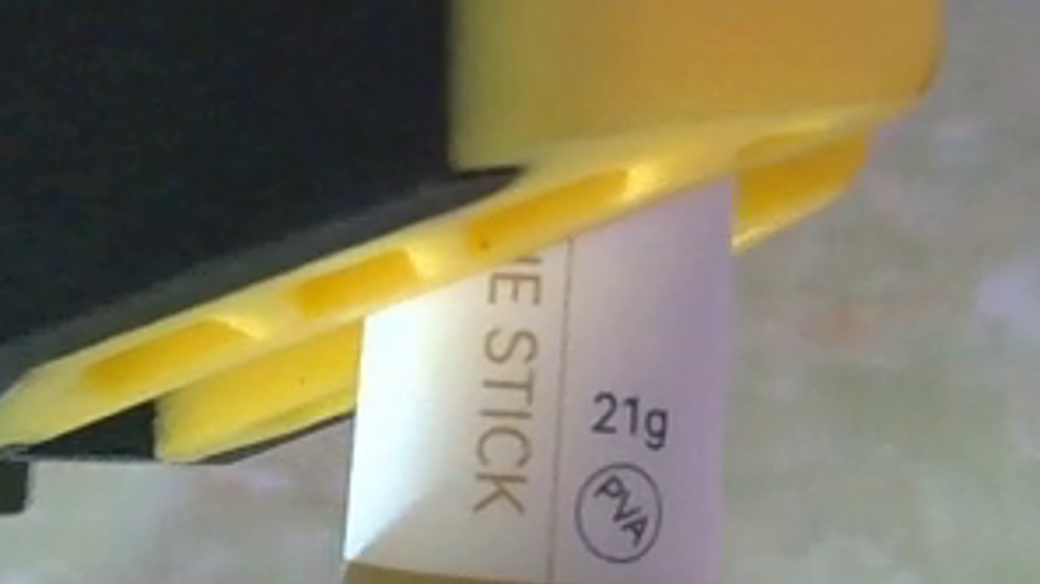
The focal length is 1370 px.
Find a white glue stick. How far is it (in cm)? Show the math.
Position in the image: (537, 407)
Edges: (348, 518), (718, 537)
Size in pixels = √((718 − 348)² + (537 − 518)²) = 370 px
Real size ≈ 2.3 cm
Distance = focal length × real size ÷ size in pixels = 1370 × 2.3 ÷ 370 = 8.5 cm
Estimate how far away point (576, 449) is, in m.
0.081
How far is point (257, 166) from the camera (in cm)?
6.0
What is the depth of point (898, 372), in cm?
33.5
